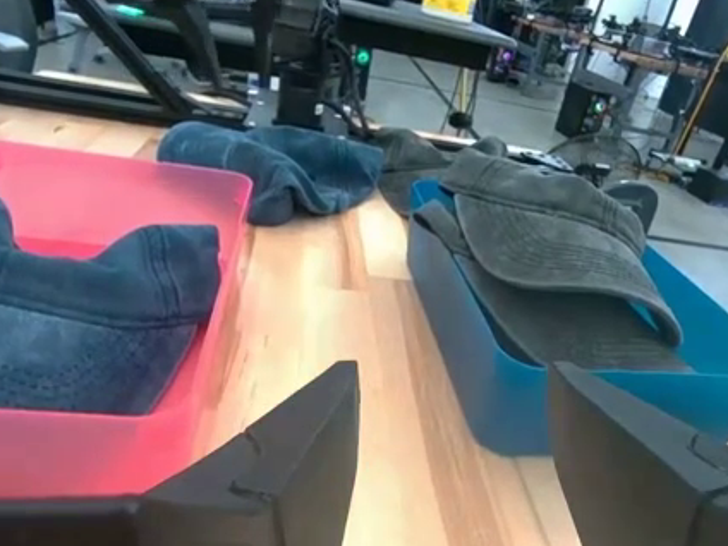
Question: How much farther off is the point at column 90, row 86 than the point at column 552, row 203?
Answer: 384 millimeters

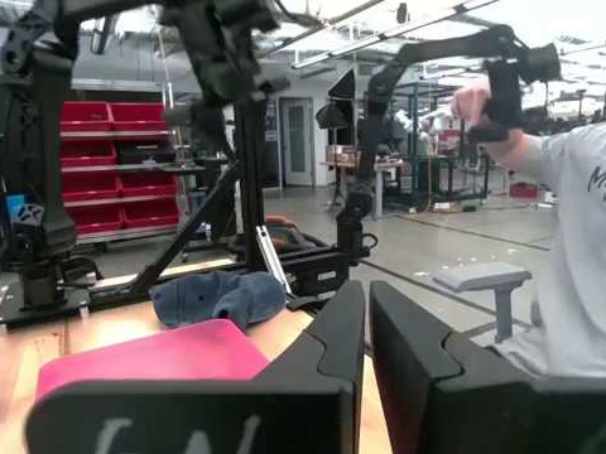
Question: How much farther off is the point at column 580, row 63 than the point at column 33, row 19?
Answer: 3860 millimeters

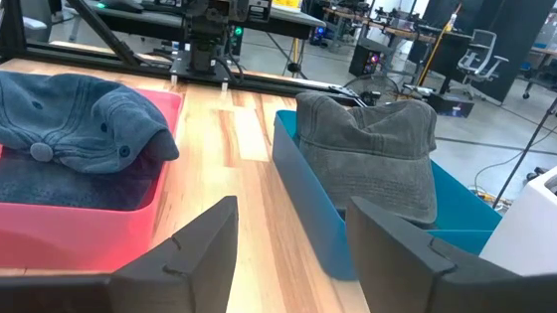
Question: How much farther off is the point at column 241, row 170 than the point at column 523, row 200?
Answer: 189 millimeters

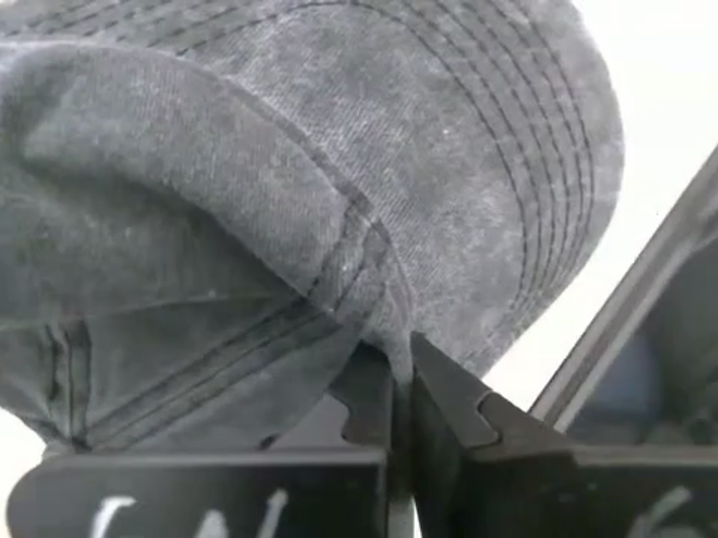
Question: How much farther off is the point at column 554, row 365 than the point at column 391, row 174?
Answer: 109 millimeters

